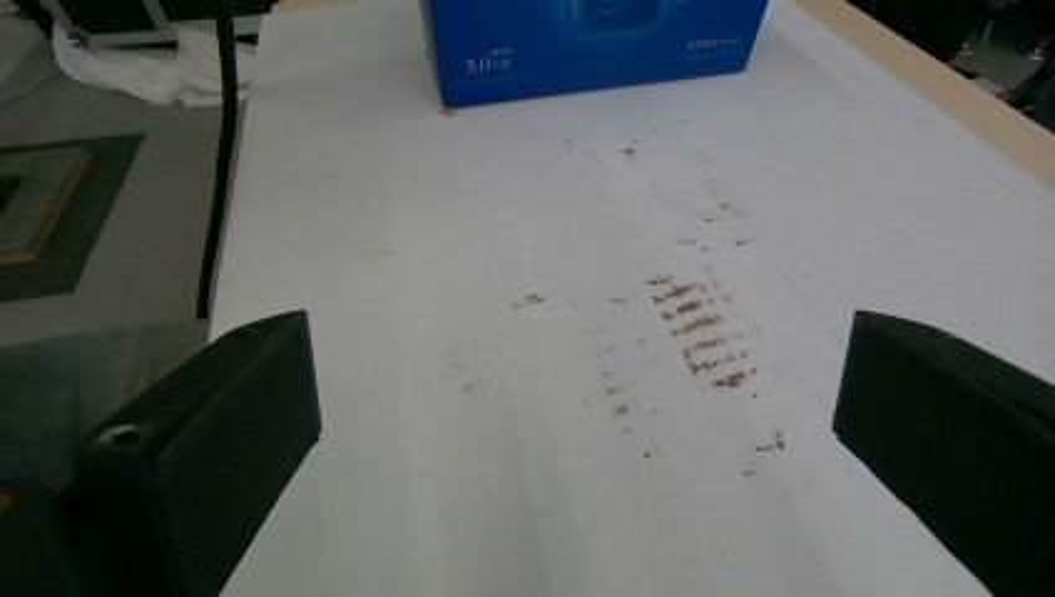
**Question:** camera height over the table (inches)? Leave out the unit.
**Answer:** 8.5

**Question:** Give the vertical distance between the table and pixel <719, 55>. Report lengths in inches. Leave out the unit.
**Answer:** 0.7

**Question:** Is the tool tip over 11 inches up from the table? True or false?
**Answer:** False

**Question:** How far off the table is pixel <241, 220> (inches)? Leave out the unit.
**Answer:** 0.0

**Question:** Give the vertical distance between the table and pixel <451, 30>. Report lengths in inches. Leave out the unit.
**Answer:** 2.2

